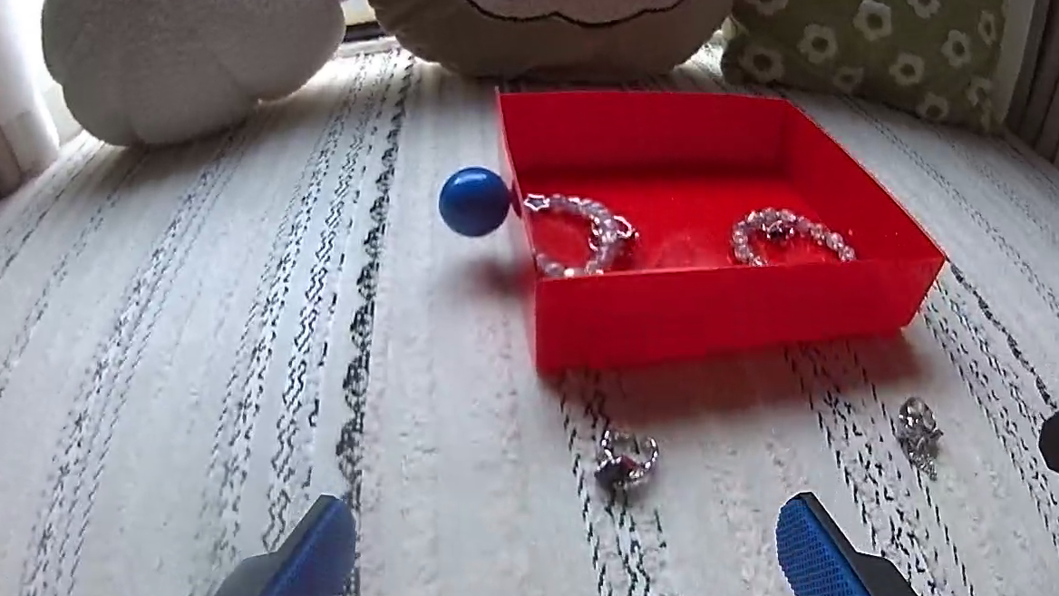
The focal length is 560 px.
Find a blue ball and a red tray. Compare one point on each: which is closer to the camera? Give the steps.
Blue ball: pixel (471, 196), depth ≈ 25.2 cm
Red tray: pixel (684, 163), depth ≈ 35.6 cm
Compare the depths: 25.2 < 35.6
Closer: blue ball
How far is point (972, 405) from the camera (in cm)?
22.6
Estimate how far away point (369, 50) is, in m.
0.532
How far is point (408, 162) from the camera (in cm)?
35.9
